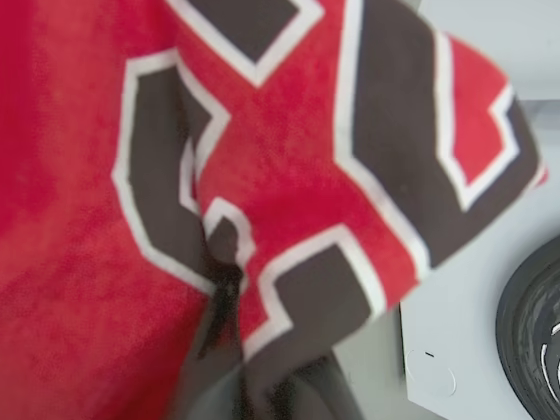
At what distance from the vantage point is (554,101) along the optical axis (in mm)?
803

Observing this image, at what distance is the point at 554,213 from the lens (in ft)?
2.318

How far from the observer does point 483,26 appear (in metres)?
0.706

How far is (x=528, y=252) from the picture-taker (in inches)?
27.07

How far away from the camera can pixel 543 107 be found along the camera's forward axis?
805 millimetres

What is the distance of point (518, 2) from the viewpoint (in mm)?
647

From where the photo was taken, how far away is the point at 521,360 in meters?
0.701

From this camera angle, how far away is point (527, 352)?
0.699m
